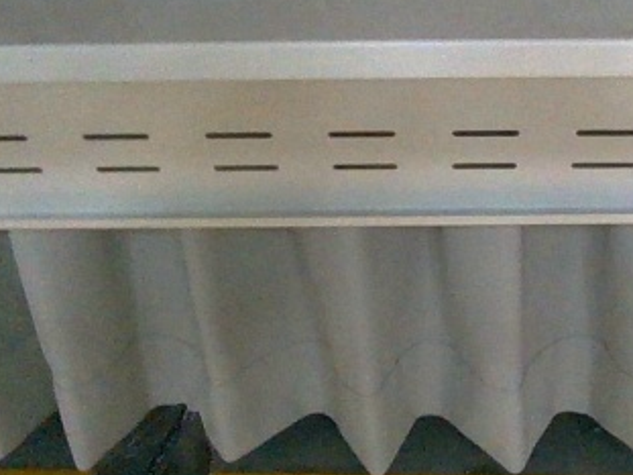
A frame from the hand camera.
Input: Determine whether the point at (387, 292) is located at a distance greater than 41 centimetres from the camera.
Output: Yes
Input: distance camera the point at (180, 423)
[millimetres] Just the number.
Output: 97
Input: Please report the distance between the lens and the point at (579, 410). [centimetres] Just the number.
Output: 74.2
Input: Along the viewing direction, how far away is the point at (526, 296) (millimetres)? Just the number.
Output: 759
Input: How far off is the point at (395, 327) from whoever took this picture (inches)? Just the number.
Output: 30.7
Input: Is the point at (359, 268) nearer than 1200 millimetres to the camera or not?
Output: Yes
